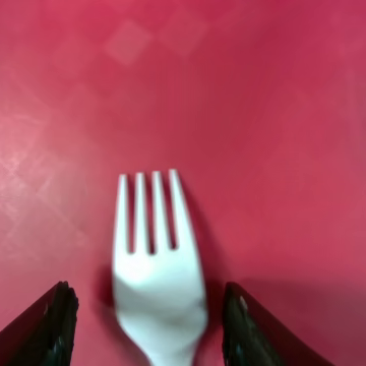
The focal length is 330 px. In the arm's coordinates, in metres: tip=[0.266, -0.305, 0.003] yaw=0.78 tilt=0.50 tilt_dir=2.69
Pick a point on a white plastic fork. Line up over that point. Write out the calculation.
White plastic fork: at (159, 287)
Going straight down, the gripper lands at: (146, 300)
Error right in the image ≈ 0.004 m
Error up in the image ≈ 0.004 m
Image right, in the arm's axes = (cos(yaw), sin(yaw)) = (cos(0.78), sin(0.78)) = (0.711, 0.703)
Image up, in the arm's axes = (-sin(yaw), cos(yaw)) = (-0.703, 0.711)
Move = error right · image right + error up · image up = 0.004 · (0.711, 0.703) + 0.004 · (-0.703, 0.711) = (0.000, 0.006) m
New position = tip + move = (0.266, -0.305) + (0.000, 0.006) = (0.266, -0.299) m
Distance to move = √(0.000² + 0.006²) = 0.006 m
Lined up before moving (within 0.02 m)? 0.006 < 0.02, so yes
